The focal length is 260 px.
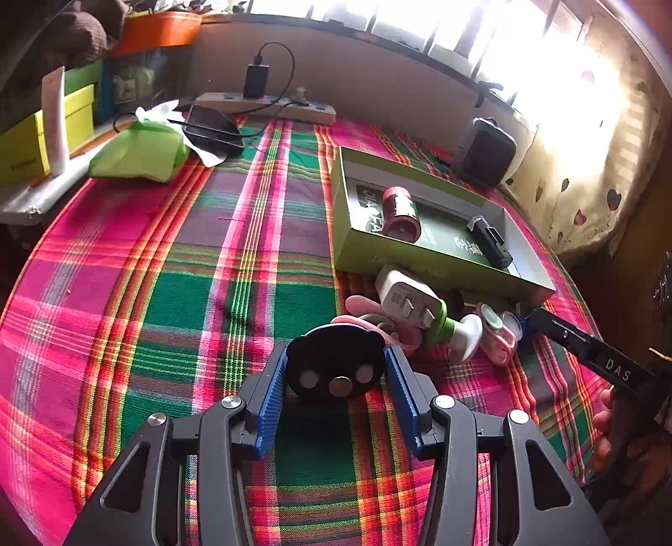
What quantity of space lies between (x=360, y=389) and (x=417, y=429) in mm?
48

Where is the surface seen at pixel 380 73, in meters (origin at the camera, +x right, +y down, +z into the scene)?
(0.102, -0.478, 0.431)

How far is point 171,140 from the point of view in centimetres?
16.2

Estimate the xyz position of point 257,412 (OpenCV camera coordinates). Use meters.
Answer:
(-0.025, 0.040, 0.073)

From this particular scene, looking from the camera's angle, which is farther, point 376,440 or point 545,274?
point 545,274

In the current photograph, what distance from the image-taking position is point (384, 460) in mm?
106

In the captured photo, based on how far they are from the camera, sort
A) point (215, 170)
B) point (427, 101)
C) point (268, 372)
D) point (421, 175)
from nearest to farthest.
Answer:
point (268, 372) → point (215, 170) → point (421, 175) → point (427, 101)

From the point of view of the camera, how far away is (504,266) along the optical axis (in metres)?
0.246

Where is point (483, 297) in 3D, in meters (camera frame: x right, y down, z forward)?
(0.123, 0.010, 0.190)

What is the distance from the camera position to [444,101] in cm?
47.1

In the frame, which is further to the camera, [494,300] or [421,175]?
[421,175]

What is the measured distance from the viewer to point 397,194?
210 millimetres

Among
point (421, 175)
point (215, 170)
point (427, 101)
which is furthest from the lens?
point (427, 101)

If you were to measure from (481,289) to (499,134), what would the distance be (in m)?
0.378

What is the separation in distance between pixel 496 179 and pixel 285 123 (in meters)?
0.410

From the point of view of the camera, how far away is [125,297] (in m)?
0.117

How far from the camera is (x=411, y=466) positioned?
105 mm

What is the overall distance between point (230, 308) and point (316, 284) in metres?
0.056

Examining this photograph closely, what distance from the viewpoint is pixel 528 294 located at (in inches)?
8.04

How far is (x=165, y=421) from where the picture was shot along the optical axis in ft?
0.199

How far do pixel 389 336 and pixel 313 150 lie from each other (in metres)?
0.260

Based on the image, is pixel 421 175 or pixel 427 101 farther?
pixel 427 101

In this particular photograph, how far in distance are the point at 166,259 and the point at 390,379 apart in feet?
0.491
